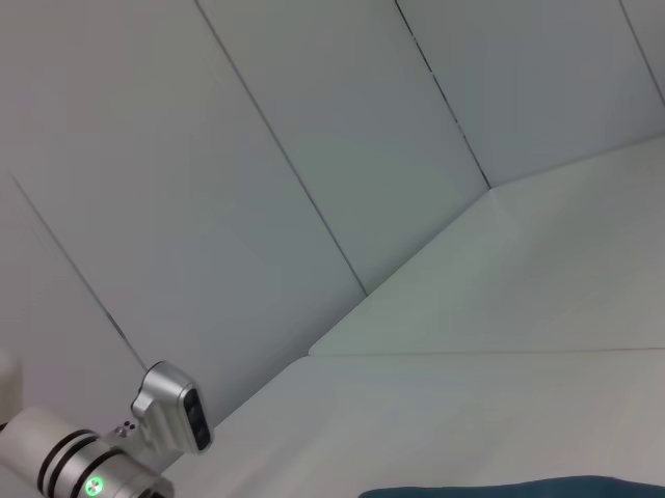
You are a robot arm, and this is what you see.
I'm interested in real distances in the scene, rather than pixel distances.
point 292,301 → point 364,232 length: 202 millimeters
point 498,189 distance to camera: 1321 millimeters
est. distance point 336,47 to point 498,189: 442 millimeters
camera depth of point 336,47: 1213 millimeters
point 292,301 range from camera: 1092 millimeters
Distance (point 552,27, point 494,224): 354 millimeters
